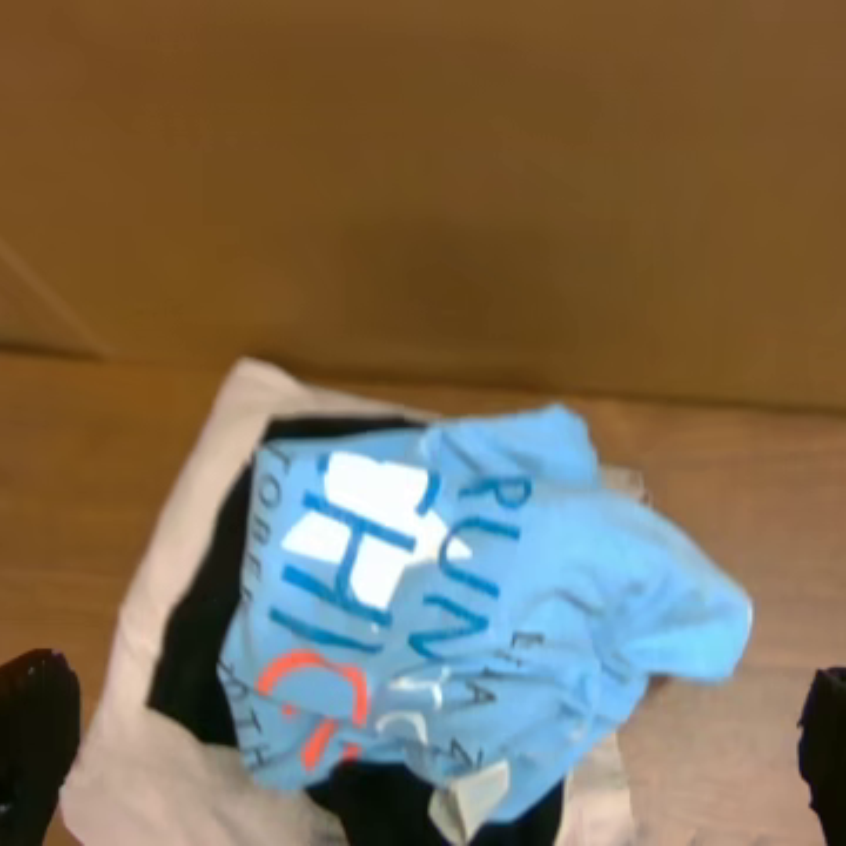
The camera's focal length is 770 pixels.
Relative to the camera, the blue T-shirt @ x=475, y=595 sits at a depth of 13 inches.
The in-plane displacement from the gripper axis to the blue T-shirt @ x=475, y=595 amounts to 1 inch right and 6 inches down.
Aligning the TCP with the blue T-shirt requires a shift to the right.
